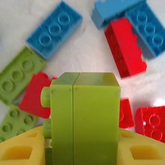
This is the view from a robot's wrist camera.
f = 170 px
Length of the straight line joining the lime green brick at 86,107 and the blue three-stud-long brick at 54,29?
A. 0.230m B. 0.087m C. 0.141m D. 0.375m
Answer:
C. 0.141m
closest to cam between the lime green brick at 86,107 and the long red brick at 125,46?
A. the long red brick B. the lime green brick
Answer:
B. the lime green brick
real length of the long red brick at 125,46?
A. 0.063m B. 0.148m C. 0.097m D. 0.041m
Answer:
A. 0.063m
Measure the long red brick at 125,46 to the green plate at 16,74, straight line.
A. 0.324m B. 0.201m C. 0.125m
Answer:
C. 0.125m
